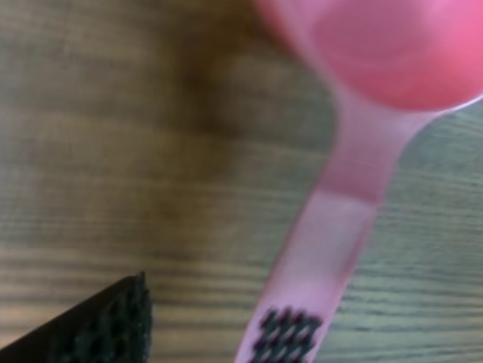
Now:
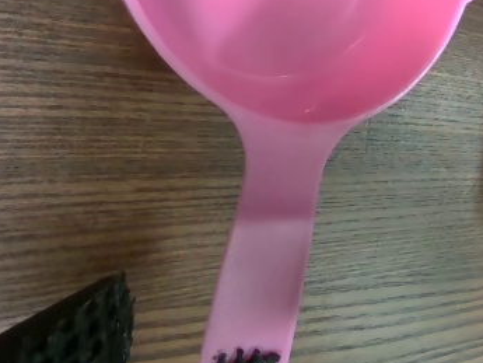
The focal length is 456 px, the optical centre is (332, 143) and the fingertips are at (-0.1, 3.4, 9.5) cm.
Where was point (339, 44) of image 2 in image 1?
[421, 39]
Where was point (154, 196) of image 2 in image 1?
[225, 155]
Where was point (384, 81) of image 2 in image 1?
[465, 81]
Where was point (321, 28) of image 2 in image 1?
[405, 21]
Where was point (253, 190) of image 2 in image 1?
[339, 161]
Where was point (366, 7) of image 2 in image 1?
[451, 8]
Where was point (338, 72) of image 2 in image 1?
[421, 63]
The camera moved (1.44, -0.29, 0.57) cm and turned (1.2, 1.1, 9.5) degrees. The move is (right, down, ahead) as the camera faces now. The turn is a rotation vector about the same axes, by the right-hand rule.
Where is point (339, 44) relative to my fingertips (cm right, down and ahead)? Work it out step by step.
Match in image 1: (421, 39)
Lens distortion: small
Without the rotation = (421, 39) rotated by (-1.2, -1.1, -9.5) degrees = (394, 37)
Parallax in x = 394 - 339 = 55 px
Pixels from centre = 394 - 332 = 62 px
Depth = (focal length * move right - pixels from centre * move ahead) / parallax = (456 * 1.44 - 62 * 0.57) / 55 = (656.64 - 35.34) / 55 = 621.3 / 55 = 11.3 cm
Right of the camera = (x - centre x) * depth / focal length = (339 - 332) * 11.3 / 456 = 0.2 cm
Down from the camera = (y - centre y) * depth / focal length = (44 - 143) * 11.3 / 456 = -2.5 cm
Offset = (right, down, depth) - fingertips = (0.2, -2.5, 11.3) - (-0.1, 3.4, 9.5) = (0.3, -5.9, 1.8) cm
Would closing now pinch that exact spot? no
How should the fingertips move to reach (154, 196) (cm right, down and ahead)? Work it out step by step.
Match in image 1: (225, 155)
Lens distortion: small
Without the rotation = (225, 155) rotated by (-1.2, -1.1, -9.5) degrees = (220, 183)
Parallax in x = 220 - 154 = 66 px
Pixels from centre = 220 - 332 = -112 px
Depth = (focal length * move right - pixels from centre * move ahead) / parallax = (456 * 1.44 - (-112) * 0.57) / 66 = (656.64 - (-63.84)) / 66 = 720.48 / 66 = 10.9 cm
Right of the camera = (x - centre x) * depth / focal length = (154 - 332) * 10.9 / 456 = -4.3 cm
Down from the camera = (y - centre y) * depth / focal length = (196 - 143) * 10.9 / 456 = 1.3 cm
Offset = (right, down, depth) - fingertips = (-4.3, 1.3, 10.9) - (-0.1, 3.4, 9.5) = (-4.2, -2.1, 1.4) cm
Would closing now pinch that exact spot? no
